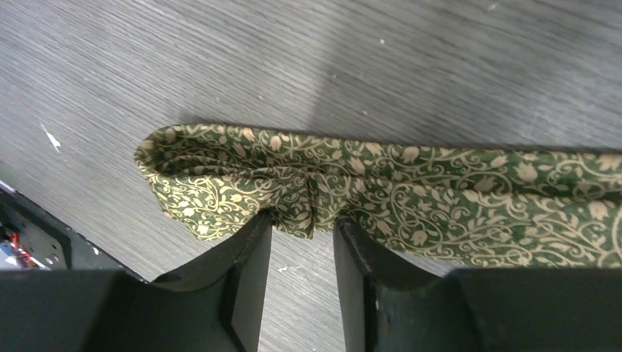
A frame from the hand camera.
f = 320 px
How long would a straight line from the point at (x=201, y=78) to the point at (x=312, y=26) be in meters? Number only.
0.060
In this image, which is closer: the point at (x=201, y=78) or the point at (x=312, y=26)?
point at (x=312, y=26)
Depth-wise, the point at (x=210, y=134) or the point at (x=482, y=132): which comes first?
point at (x=482, y=132)
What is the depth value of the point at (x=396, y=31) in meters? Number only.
0.104
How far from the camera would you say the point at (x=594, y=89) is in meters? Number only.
0.091
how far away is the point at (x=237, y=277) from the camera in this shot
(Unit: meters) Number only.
0.078
